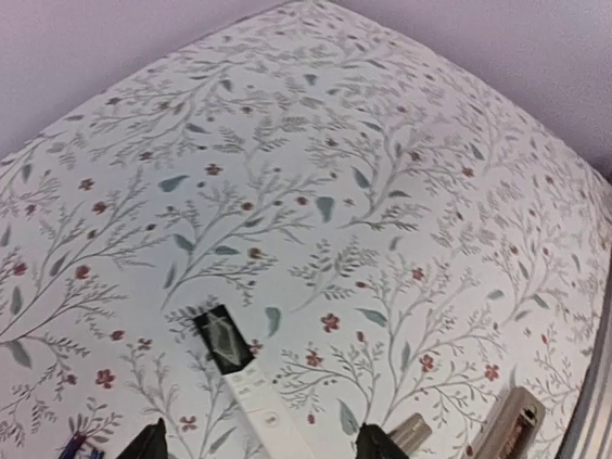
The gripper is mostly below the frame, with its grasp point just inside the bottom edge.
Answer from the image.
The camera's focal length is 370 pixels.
<question>Does the floral cloth at (x=302, y=170) appear on the left or right relative to the tool tip? Tell me briefly.</question>
<answer>Going by the photo, right.</answer>
<question>depth from camera for the floral cloth at (x=302, y=170)
Tell me briefly.</question>
<answer>Somewhere near 15.4 inches.</answer>
